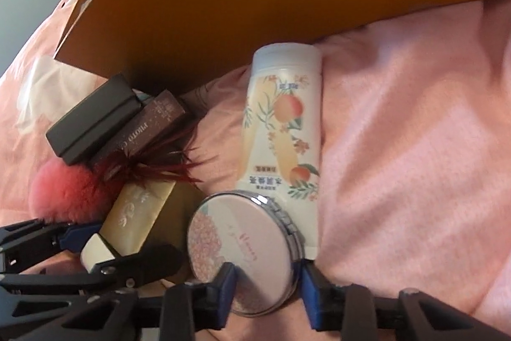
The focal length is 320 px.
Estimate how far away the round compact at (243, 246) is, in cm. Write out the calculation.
Actual size ≈ 6.2 cm
Edges: (200, 205), (292, 294)
Size in the image = sqrt((292 - 200)^2 + (294 - 205)^2) = 128 px
Depth = focal length * actual size / size in the image = 320 * 6.2 / 128 = 15.5 cm
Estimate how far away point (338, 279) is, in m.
0.13
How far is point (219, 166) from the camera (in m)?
0.19
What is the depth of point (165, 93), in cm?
21.6
